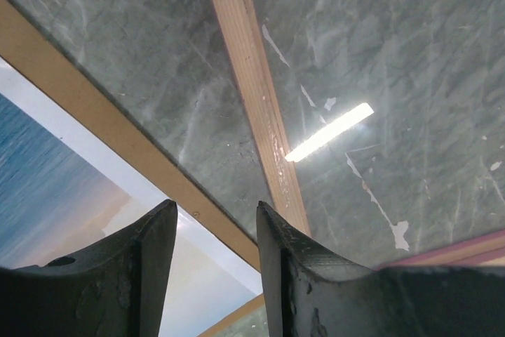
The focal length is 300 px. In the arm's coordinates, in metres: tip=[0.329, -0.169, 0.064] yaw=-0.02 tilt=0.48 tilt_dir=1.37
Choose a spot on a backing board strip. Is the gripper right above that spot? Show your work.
Backing board strip: pixel (92, 119)
Where the gripper would land: (211, 163)
Gap right in the picture ≈ -0.069 m
Gap up in the picture ≈ 0.032 m
Picture right, in the arm's axes = (cos(yaw), sin(yaw)) = (cos(-0.02), sin(-0.02)) = (1.000, -0.020)
Picture up, in the arm's axes = (-sin(yaw), cos(yaw)) = (0.020, 1.000)
Move = gap right × picture right + gap up × picture up = -0.069 × (1.000, -0.020) + 0.032 × (0.020, 1.000) = (-0.068, 0.033) m
New position = tip + move = (0.329, -0.169) + (-0.068, 0.033) = (0.261, -0.136) m
Distance to move = √((-0.068)² + 0.033²) = 0.076 m
Lined up (within 0.02 m)? 0.076 ≥ 0.02, so no
